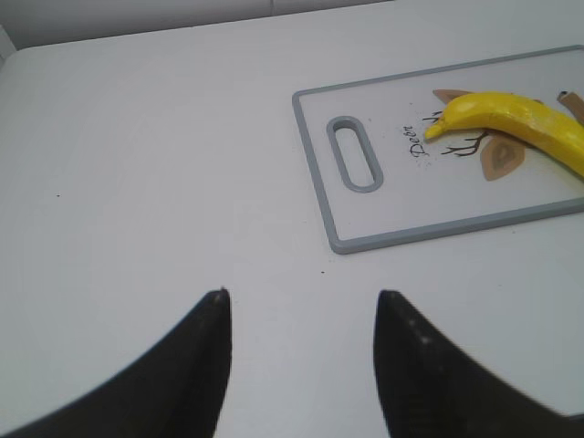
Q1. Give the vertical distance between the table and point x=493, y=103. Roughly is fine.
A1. approx. 36 mm

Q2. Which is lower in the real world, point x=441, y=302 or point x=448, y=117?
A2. point x=441, y=302

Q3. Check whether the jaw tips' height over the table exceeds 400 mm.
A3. no

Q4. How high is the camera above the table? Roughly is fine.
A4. approx. 334 mm

